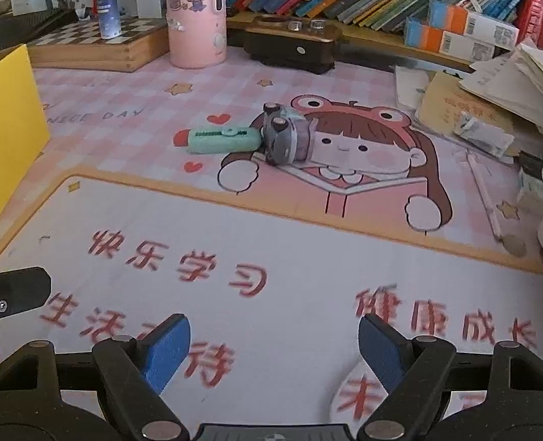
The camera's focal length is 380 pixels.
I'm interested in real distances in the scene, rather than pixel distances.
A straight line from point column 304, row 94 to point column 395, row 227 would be 23.5 cm long.
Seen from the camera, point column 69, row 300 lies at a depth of 22.7 cm.
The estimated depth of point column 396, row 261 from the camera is 26.1 cm.
